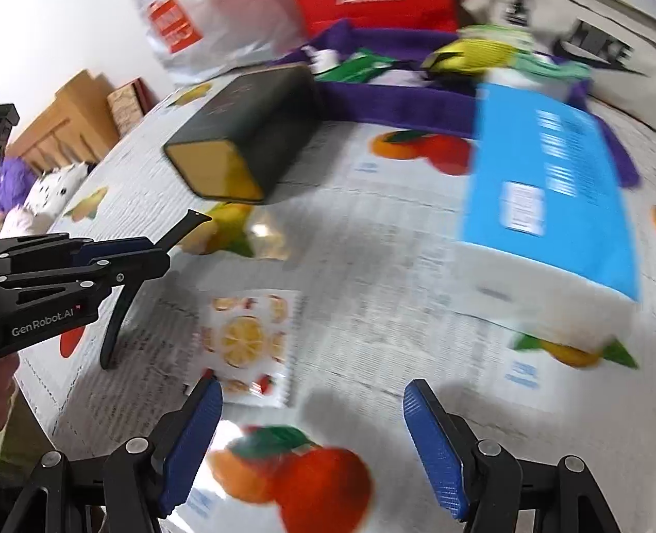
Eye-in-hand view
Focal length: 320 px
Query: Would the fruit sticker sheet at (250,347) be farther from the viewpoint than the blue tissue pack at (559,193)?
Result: yes
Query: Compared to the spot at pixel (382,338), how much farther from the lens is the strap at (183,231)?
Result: 5 centimeters
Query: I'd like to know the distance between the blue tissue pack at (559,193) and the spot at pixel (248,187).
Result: 19 centimeters
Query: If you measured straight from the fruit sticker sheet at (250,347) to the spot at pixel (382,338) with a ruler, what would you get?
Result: 7 centimeters
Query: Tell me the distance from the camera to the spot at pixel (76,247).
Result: 16 centimeters
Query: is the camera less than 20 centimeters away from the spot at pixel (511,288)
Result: yes
